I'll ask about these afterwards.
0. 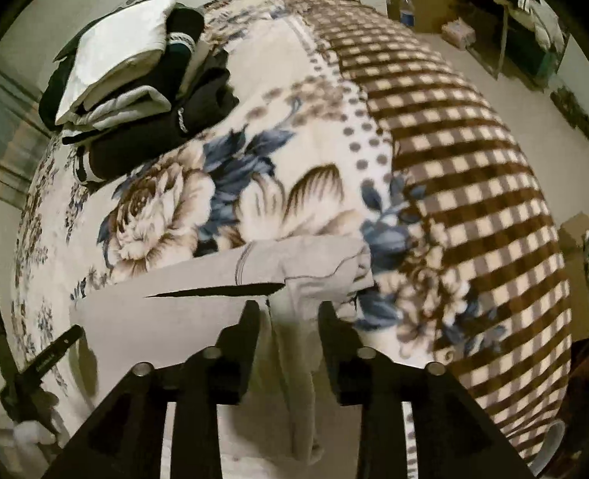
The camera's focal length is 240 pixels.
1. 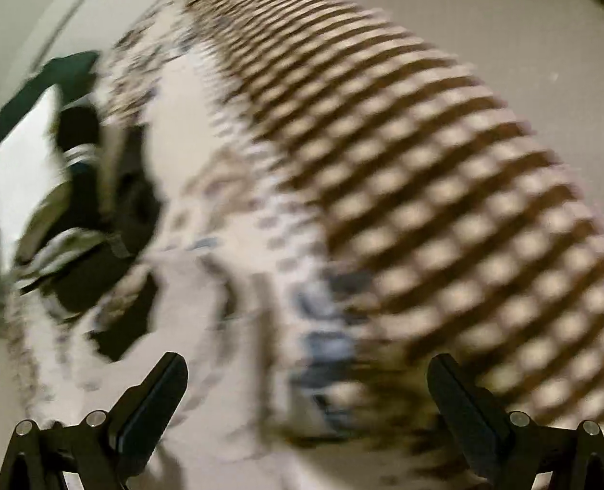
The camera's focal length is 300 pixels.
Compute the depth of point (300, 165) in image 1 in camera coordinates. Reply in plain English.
21.6 cm, roughly.
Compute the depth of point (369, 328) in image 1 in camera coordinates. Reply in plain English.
The depth is 16.8 cm.
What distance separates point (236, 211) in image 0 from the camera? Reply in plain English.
It's 19.8 cm away.
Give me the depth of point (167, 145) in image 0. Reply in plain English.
Roughly 24.4 cm.
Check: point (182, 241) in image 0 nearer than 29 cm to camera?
Yes.
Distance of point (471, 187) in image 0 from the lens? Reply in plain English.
Its depth is about 14.9 cm.
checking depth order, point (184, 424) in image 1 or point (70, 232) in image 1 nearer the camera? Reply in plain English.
Pretty sure it's point (184, 424) in image 1.
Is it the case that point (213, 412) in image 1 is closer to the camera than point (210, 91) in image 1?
Yes.
